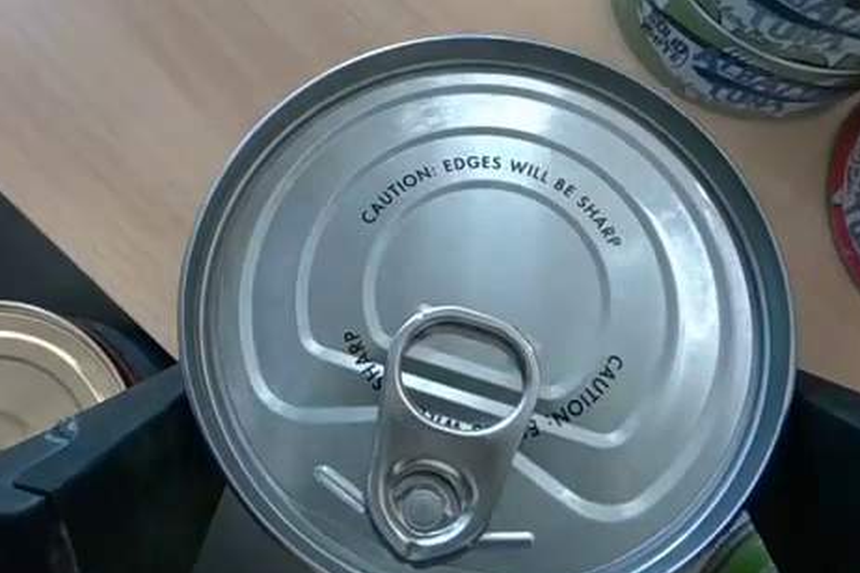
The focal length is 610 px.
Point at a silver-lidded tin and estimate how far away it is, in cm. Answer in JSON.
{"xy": [488, 302], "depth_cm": 8.5}
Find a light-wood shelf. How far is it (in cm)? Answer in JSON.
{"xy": [118, 108], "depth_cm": 16.8}
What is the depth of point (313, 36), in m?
0.171
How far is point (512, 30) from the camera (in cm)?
17.1
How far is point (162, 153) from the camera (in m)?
0.166
